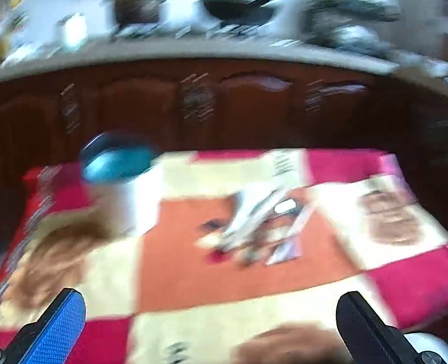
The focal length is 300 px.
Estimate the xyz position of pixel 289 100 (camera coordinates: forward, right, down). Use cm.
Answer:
(103.4, 23.3, -29.2)

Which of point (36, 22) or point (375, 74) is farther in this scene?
point (36, 22)

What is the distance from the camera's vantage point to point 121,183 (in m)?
0.408

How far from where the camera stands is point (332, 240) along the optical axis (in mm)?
482

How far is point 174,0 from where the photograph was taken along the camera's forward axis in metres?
1.267

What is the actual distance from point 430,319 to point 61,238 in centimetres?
60.3

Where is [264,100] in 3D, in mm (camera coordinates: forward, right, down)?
(1021, 142, -281)

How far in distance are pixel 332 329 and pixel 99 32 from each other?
4.908 ft

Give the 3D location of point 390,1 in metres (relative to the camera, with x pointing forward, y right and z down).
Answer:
(1.230, 0.891, -0.983)

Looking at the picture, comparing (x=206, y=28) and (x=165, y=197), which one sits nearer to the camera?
(x=165, y=197)

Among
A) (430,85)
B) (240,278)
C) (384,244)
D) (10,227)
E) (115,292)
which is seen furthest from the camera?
(10,227)

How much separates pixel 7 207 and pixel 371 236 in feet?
4.005

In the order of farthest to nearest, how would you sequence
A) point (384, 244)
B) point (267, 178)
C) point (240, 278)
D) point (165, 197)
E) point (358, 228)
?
point (267, 178) > point (165, 197) > point (358, 228) > point (384, 244) > point (240, 278)

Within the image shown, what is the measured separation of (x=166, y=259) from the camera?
0.431 m

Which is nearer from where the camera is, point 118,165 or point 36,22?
point 118,165

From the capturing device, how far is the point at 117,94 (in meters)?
0.906

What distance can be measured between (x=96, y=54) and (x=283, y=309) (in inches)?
33.80

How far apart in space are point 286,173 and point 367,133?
71.7 cm

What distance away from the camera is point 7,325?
0.285 meters

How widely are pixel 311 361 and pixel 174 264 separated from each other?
23.1 centimetres

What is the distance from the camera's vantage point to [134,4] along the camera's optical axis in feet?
3.012

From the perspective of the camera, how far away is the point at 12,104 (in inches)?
32.29

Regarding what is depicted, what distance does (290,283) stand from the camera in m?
0.393
